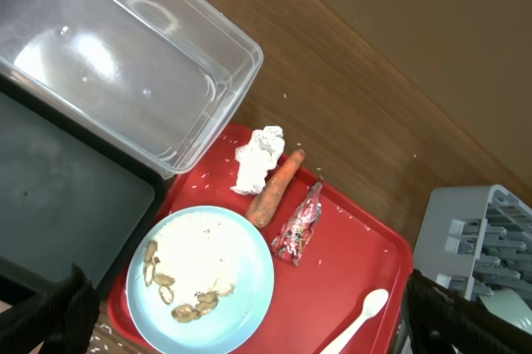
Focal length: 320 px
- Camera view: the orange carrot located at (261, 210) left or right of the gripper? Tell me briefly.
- Should be right.
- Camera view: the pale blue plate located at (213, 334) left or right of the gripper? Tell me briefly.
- Should be left.
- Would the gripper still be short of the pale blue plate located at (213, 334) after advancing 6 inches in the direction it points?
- Yep.
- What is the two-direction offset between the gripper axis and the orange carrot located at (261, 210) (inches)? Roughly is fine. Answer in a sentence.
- Shift 1 inch right and 6 inches down.
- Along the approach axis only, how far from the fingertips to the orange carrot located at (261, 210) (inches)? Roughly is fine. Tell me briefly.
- 11 inches along the approach axis.
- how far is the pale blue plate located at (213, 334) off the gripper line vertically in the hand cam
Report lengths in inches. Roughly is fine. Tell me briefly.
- 11 inches down in the tool frame.
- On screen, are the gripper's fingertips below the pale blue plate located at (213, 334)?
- Nope.
